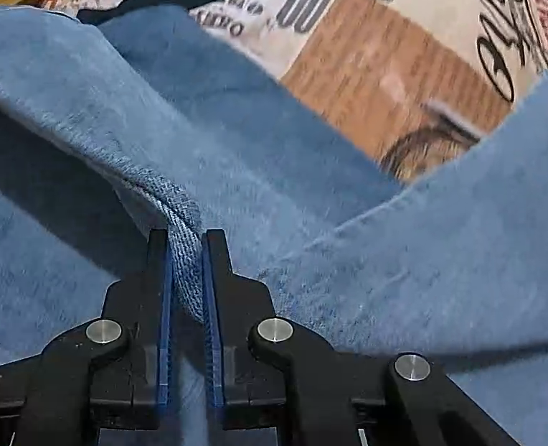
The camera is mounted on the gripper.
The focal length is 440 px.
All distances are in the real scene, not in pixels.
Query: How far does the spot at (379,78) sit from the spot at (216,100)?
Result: 13 cm
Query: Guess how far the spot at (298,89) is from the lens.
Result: 30 cm
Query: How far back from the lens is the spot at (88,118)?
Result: 14 cm
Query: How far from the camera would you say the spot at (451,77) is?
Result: 33 cm
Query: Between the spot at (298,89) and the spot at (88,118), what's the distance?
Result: 19 cm
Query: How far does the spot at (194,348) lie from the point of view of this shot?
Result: 14 cm
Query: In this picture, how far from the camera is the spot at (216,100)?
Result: 25 cm
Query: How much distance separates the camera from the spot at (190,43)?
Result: 27 cm
